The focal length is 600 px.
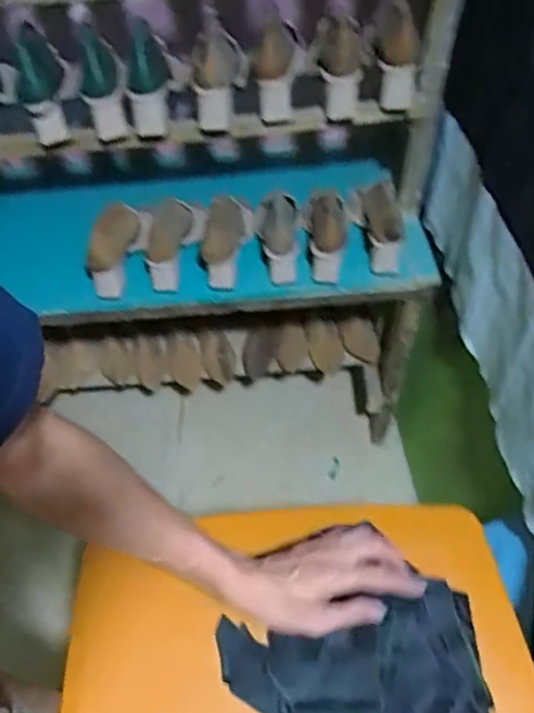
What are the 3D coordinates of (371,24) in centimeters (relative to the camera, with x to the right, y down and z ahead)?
(16.5, -52.4, 100.6)

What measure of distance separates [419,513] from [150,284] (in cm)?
62.0

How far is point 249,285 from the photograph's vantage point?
1109mm

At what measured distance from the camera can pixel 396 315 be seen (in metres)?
1.257

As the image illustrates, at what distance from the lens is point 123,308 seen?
1.116 meters

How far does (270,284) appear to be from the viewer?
3.628ft

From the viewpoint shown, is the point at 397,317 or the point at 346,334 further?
the point at 346,334

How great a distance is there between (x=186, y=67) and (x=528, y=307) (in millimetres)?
710

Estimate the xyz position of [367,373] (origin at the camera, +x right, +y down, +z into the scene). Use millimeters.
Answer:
(249, 46, 1513)

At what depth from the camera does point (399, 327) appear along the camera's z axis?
50.29 inches

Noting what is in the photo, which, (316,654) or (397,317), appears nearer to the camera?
(316,654)

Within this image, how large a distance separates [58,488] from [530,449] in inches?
25.68

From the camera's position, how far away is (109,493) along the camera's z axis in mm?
466

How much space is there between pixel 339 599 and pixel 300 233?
29.04 inches

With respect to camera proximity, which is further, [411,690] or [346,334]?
[346,334]

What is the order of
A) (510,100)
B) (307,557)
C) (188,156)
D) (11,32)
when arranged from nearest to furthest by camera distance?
(307,557) < (510,100) < (11,32) < (188,156)

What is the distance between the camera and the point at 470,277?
3.460 feet

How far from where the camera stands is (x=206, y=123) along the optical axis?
101.8 cm

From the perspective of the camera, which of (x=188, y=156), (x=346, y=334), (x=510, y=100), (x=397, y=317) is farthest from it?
(x=346, y=334)

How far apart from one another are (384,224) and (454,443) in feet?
1.779

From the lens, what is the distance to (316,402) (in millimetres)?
1699

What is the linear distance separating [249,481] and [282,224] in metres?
0.836

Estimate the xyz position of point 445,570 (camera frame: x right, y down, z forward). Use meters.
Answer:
(0.211, 0.253, 0.700)
